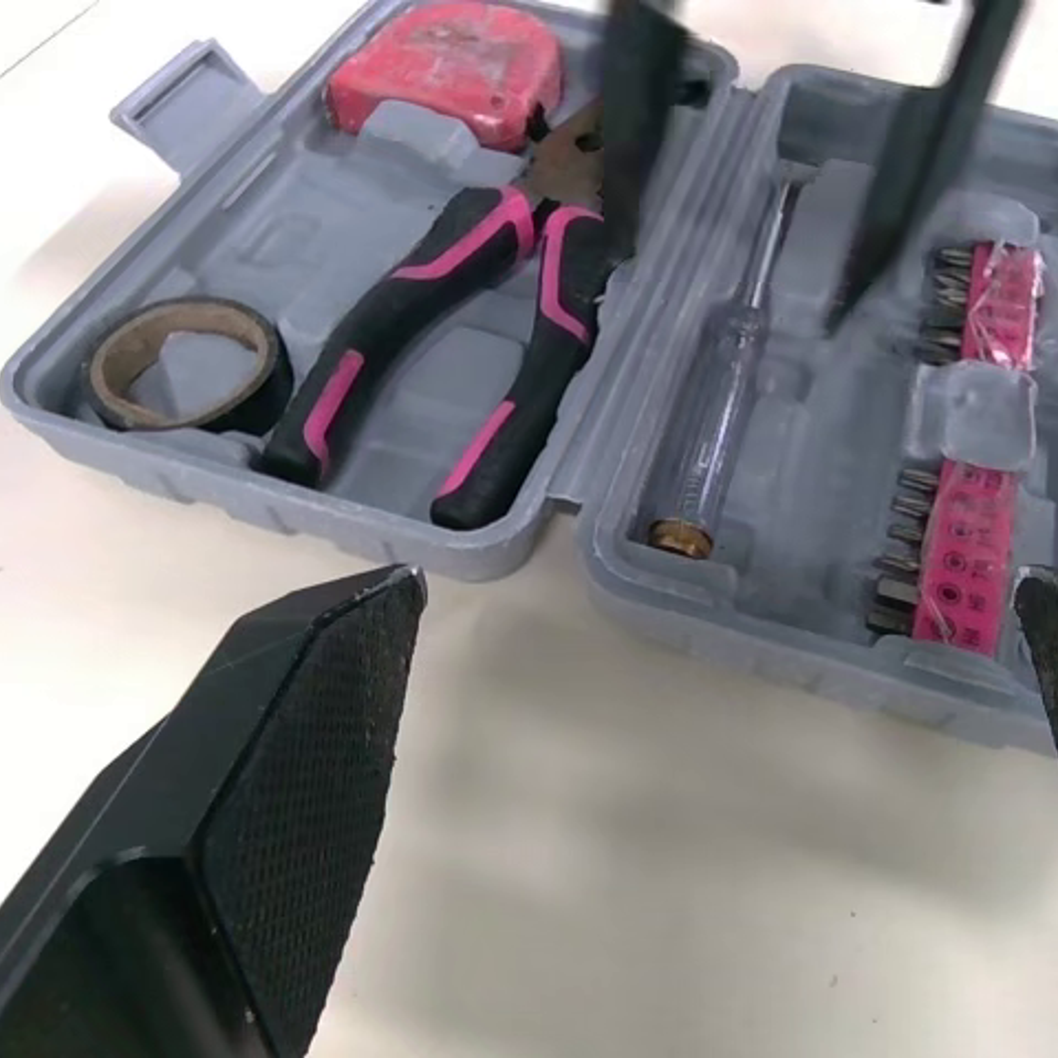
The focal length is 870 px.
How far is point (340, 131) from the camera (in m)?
0.252
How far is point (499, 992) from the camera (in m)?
0.142
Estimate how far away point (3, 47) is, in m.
0.279
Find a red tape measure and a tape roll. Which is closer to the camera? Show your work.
Red tape measure: at (452, 67), depth ≈ 25.2 cm
Tape roll: at (184, 364), depth ≈ 19.7 cm
Comparison: 19.7 < 25.2
Closer: tape roll
